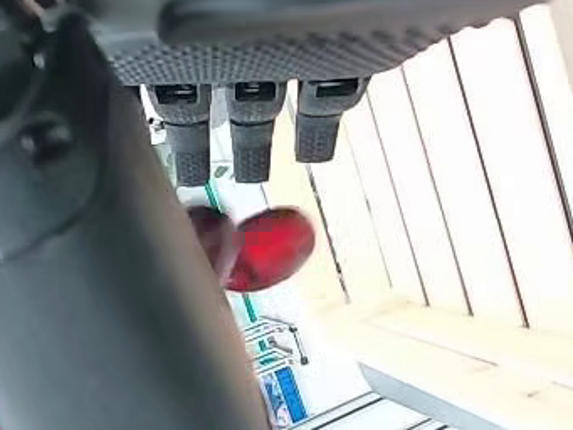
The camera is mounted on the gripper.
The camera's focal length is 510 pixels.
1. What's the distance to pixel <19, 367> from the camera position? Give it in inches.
2.4 inches.
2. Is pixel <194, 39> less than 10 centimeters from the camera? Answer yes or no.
Yes.
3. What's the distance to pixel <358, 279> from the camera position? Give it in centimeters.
64.9 centimeters.
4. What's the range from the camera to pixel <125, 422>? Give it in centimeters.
6.7 centimeters.
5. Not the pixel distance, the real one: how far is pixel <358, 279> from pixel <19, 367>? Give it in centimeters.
60.5 centimeters.
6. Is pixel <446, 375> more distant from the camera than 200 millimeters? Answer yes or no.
Yes.
